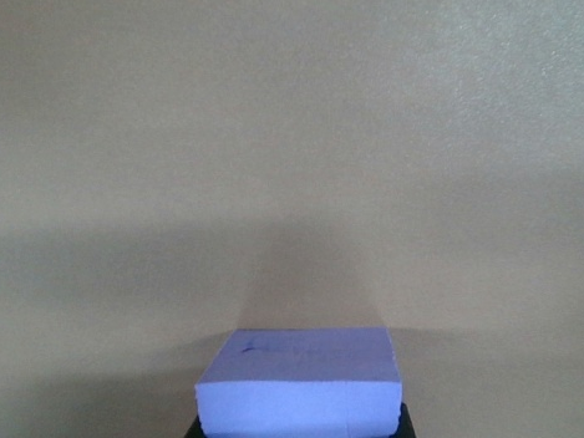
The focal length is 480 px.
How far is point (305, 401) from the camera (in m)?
0.131
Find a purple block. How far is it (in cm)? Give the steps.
Location: (325, 385)
Endpoints: (197, 385), (400, 385)
Span in pixels = 400 - 197 = 203 px
Real span ≈ 5.5 cm
Depth = focal length * real span / span in pixels = 480 * 5.5 / 203 = 13.0 cm
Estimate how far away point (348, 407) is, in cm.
13.1
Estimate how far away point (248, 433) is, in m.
0.133
